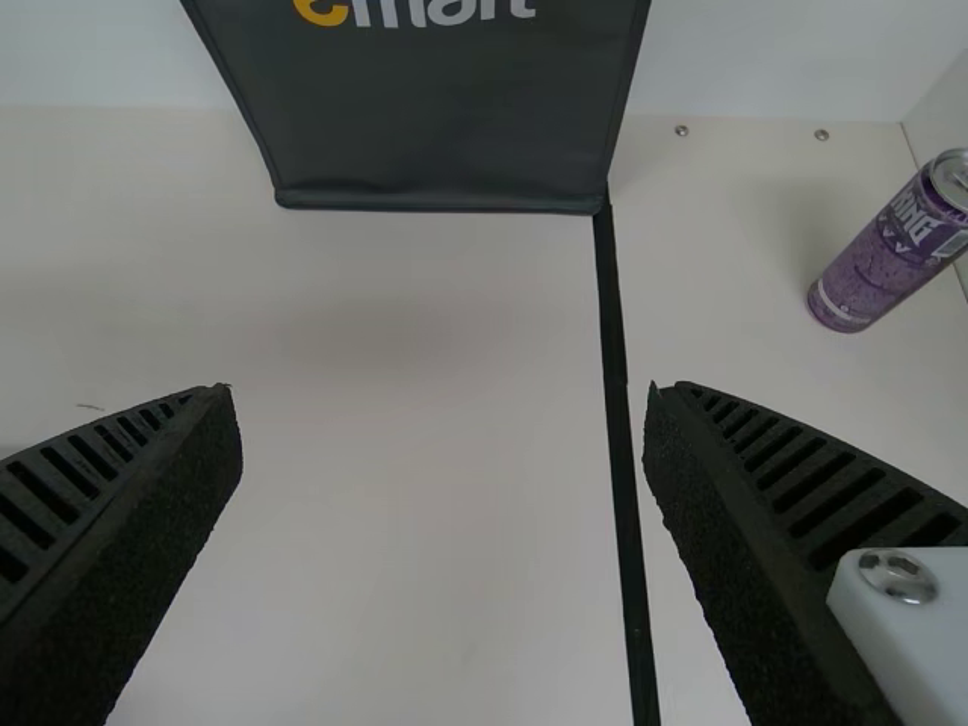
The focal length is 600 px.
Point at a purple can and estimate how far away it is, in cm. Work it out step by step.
Pixel: (915, 238)
Edge pixels: (877, 218), (935, 276)
Apparent size = √((935 - 877)² + (276 - 218)²) = 82 px
Actual size ≈ 5.8 cm
Distance from the camera = focal length · actual size / apparent size = 600 · 5.8 / 82 = 42.4 cm
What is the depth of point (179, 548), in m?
0.090
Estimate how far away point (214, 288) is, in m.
0.501
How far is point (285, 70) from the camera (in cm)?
41.4
